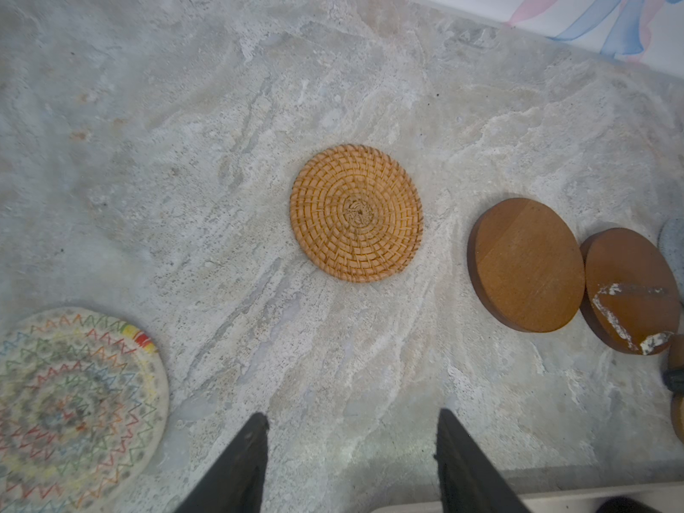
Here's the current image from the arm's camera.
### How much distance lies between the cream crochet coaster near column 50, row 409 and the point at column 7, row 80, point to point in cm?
Approximately 20.5 centimetres

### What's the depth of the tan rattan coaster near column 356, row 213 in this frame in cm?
Approximately 22.5 centimetres

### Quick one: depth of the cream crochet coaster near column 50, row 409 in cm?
Approximately 16.2 centimetres

